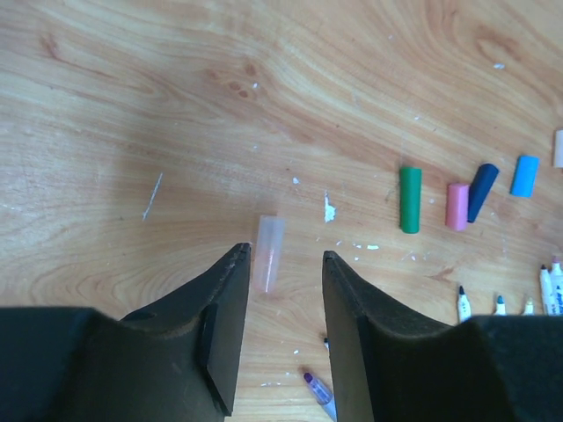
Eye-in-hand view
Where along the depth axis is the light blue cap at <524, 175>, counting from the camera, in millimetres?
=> 257mm
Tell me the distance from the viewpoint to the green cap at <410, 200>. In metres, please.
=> 0.209m
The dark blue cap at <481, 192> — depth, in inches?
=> 9.3in
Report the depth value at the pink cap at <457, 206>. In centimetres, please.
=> 22.7cm
